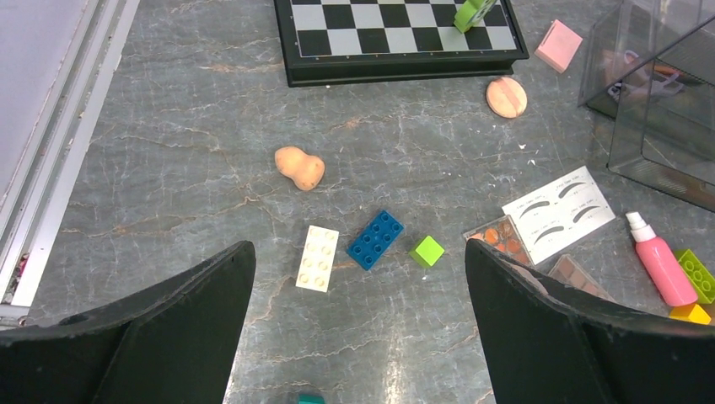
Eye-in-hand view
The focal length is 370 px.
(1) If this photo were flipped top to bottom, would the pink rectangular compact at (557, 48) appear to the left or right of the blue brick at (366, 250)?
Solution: Right
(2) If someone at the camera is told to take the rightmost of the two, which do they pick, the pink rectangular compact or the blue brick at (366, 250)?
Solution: The pink rectangular compact
